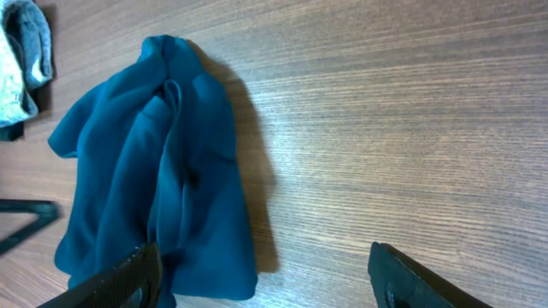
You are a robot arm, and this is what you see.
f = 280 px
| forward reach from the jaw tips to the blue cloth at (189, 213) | 0.124 m |
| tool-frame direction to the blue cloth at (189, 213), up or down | down |
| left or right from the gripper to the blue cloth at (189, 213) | left |
